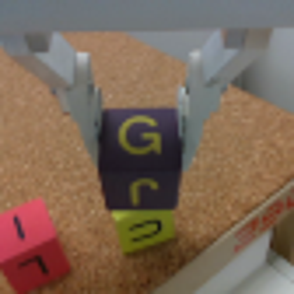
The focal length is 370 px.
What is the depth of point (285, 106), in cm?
73.4
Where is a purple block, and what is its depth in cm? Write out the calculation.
Location: (141, 155)
Opposite edges: (99, 159), (180, 159)
Size in the image = 180 - 99 = 81 px
Actual size: about 4.0 cm
Depth = focal length * actual size / size in the image = 370 * 4.0 / 81 = 18.3 cm
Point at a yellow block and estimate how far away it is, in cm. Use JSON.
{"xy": [138, 229], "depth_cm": 22.0}
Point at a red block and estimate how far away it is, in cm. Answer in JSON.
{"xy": [33, 257], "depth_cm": 20.5}
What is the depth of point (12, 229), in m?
0.212
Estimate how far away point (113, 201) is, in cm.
21.6
